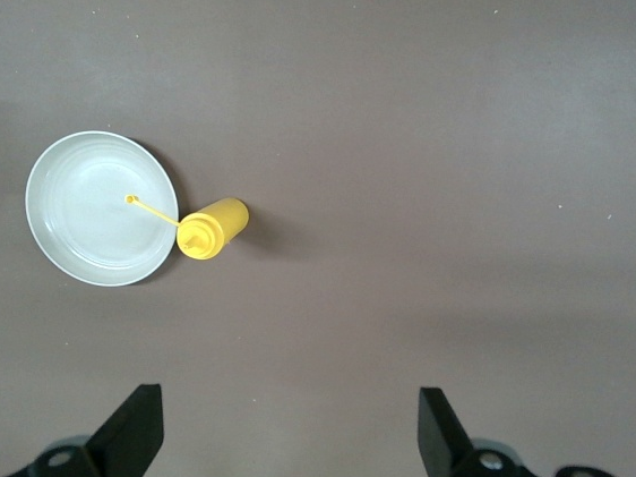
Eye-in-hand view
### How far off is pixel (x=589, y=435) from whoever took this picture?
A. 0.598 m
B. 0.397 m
A

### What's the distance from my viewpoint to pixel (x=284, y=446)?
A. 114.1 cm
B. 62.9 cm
B

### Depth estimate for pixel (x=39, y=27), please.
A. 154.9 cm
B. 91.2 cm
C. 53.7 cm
C

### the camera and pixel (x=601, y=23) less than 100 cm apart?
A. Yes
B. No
A

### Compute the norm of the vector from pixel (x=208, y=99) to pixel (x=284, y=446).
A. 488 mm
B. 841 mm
A

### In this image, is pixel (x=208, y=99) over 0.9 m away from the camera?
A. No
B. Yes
A

